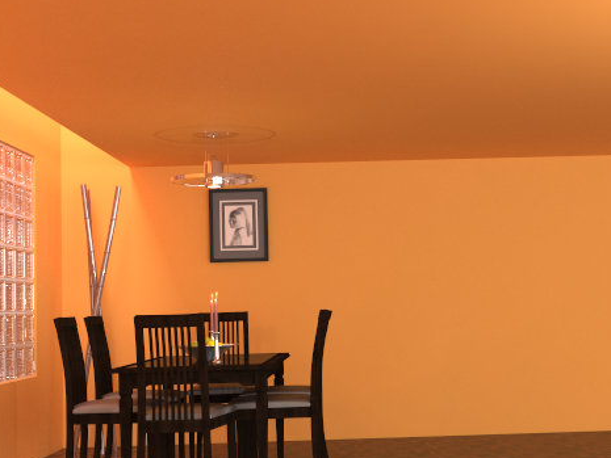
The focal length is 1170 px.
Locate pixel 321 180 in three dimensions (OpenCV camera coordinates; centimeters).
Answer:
(10, -30, 727)

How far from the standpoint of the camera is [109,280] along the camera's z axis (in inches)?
287

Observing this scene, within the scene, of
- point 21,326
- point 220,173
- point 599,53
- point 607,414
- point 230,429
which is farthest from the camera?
point 607,414

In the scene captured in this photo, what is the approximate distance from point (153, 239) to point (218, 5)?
3.93 m

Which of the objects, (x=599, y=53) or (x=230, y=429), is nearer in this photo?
(x=599, y=53)

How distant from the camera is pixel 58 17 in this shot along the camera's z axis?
3.61 metres

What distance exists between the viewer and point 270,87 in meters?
4.78

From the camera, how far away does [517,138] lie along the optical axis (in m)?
6.38

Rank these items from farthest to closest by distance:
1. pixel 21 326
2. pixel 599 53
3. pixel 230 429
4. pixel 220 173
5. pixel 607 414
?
pixel 607 414, pixel 21 326, pixel 220 173, pixel 230 429, pixel 599 53

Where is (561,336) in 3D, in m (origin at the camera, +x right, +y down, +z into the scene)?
(1.59, 0.67, 7.14)

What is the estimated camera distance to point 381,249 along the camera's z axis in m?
7.23

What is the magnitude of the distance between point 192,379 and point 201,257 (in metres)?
2.58

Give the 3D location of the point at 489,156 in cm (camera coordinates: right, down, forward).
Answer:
(114, -45, 716)

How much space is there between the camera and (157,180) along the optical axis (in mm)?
7312

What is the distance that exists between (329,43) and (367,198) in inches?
129

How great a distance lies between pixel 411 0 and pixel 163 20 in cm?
78

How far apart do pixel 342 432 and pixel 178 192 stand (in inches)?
70.8

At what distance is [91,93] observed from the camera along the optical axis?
486 cm

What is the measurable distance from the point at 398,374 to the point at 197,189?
1.69 m

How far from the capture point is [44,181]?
6932 mm

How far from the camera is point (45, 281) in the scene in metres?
6.90

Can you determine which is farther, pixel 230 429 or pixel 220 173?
pixel 220 173

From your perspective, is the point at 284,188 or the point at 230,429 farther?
the point at 284,188
